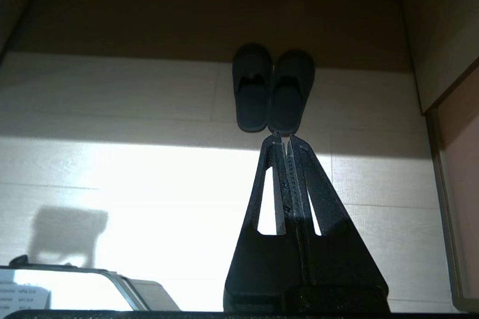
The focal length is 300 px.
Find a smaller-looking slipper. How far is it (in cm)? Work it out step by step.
Pixel: (252, 61)
Edges: (234, 87), (269, 87)
Apparent size = 269 - 234 = 35 px
Actual size ≈ 9.1 cm
Depth = focal length · actual size / apparent size = 300 · 9.1 / 35 = 78.0 cm
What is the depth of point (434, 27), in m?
0.732
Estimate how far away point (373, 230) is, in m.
0.667
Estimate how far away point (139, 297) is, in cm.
43.0
